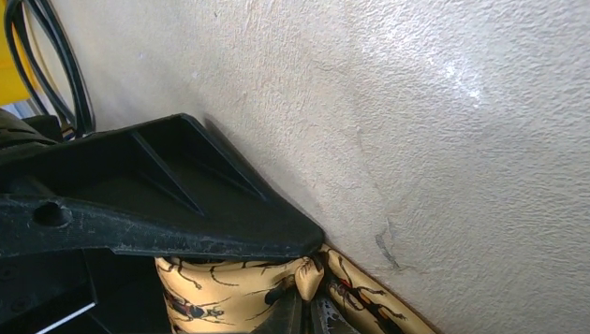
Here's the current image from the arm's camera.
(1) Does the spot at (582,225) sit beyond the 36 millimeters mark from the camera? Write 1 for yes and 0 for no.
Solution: 1
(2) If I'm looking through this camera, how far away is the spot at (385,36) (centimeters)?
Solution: It's 9.1 centimeters away.
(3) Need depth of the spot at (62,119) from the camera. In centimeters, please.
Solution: Its depth is about 36.9 centimeters.
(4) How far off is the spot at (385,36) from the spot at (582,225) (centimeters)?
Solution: The distance is about 5.5 centimeters.
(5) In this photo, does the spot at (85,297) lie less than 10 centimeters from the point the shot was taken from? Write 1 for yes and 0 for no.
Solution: 0
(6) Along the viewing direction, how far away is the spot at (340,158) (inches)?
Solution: Its depth is about 4.6 inches.
